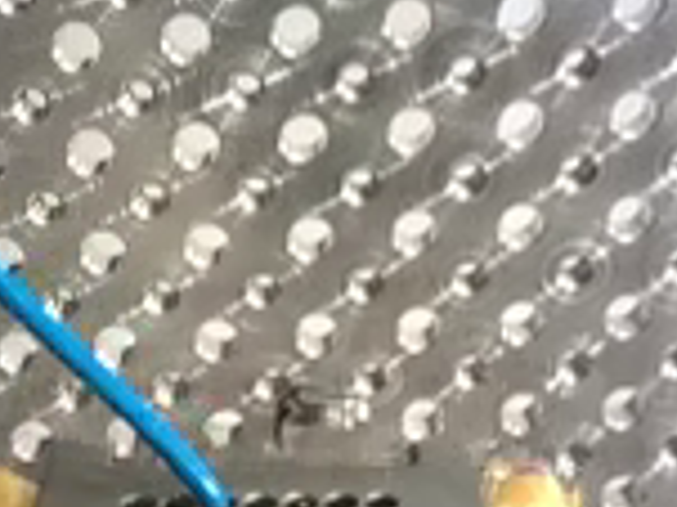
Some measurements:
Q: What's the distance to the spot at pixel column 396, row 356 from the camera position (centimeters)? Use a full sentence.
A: Along the camera's viewing axis, the spot at pixel column 396, row 356 is 29.0 centimeters out.
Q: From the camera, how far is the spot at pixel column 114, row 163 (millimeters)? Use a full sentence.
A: In camera coordinates, the spot at pixel column 114, row 163 has a depth of 272 millimeters.
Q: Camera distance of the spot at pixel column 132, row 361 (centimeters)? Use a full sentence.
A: The spot at pixel column 132, row 361 is at a depth of 28.8 centimeters.
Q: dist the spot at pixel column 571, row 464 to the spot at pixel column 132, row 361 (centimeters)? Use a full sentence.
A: The direct distance between the spot at pixel column 571, row 464 and the spot at pixel column 132, row 361 works out to 10.1 centimeters.
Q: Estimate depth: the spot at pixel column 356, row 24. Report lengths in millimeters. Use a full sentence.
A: The spot at pixel column 356, row 24 sits 265 millimeters from the camera.
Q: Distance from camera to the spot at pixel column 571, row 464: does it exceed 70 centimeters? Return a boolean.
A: false
